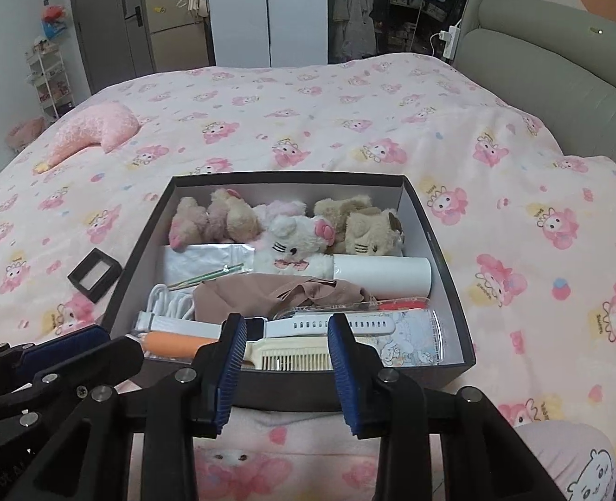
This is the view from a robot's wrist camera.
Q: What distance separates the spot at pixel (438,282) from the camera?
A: about 9.9in
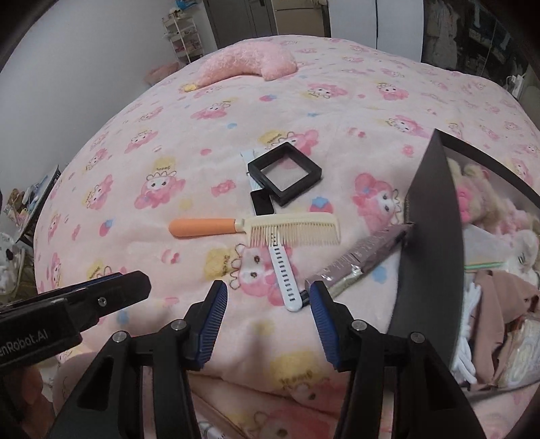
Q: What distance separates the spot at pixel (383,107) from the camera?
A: about 12.6in
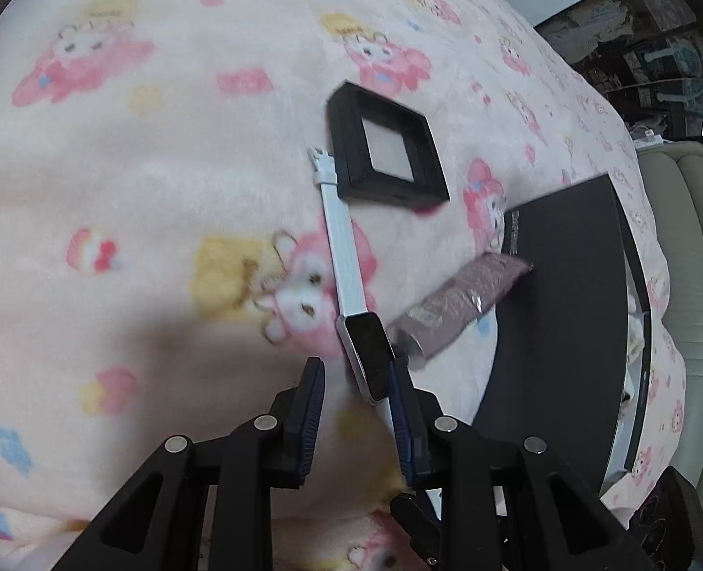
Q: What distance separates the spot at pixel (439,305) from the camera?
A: about 6.7in
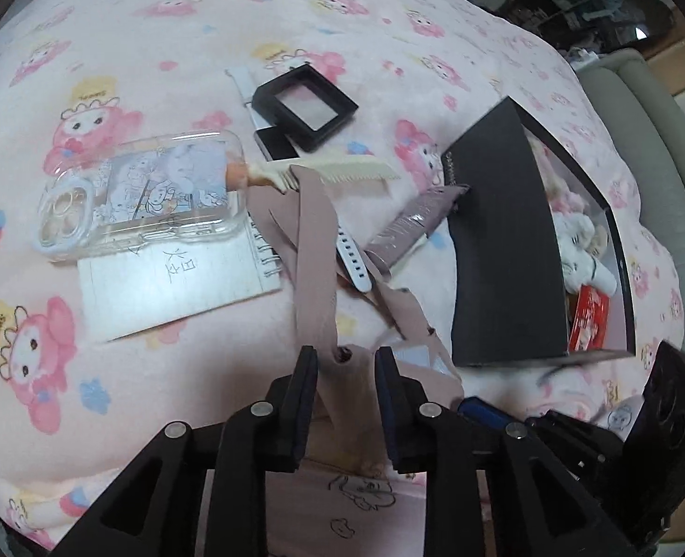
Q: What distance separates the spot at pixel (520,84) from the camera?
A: about 18.7in
